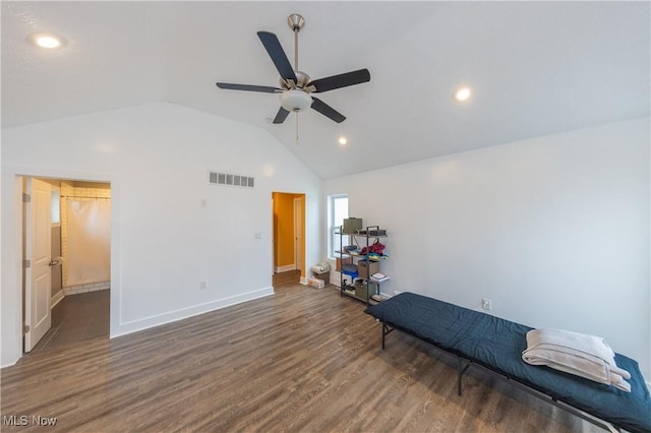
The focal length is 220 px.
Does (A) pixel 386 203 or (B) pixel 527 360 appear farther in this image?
(A) pixel 386 203

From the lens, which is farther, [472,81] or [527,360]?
[472,81]

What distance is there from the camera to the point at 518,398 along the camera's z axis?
1858 mm

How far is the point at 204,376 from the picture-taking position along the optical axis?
2119 mm

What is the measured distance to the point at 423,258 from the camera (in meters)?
3.41

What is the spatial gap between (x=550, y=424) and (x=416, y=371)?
96cm

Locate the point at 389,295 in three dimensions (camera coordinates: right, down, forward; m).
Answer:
(1.13, 1.41, 3.84)

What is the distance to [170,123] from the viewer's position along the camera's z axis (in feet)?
10.3

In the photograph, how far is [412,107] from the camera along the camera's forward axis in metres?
2.55

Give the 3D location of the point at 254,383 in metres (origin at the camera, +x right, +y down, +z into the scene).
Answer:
(-0.67, 1.58, 2.03)

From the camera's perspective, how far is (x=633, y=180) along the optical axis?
6.40 feet

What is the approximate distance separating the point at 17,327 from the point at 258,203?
3.02 metres

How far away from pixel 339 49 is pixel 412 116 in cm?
121

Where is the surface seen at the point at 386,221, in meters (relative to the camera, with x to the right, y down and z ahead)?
(1.10, 0.08, 3.91)

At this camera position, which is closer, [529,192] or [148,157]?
[529,192]

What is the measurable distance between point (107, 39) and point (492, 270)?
4.34 meters

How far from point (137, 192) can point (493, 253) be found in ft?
15.6

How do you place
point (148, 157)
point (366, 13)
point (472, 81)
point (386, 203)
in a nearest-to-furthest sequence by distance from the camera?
point (366, 13), point (472, 81), point (148, 157), point (386, 203)

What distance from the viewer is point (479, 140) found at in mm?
2709

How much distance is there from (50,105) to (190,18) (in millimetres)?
1852

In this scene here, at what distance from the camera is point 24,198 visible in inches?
96.1

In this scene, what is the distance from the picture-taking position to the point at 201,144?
3.41 m

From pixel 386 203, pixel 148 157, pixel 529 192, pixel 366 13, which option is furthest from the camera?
pixel 386 203
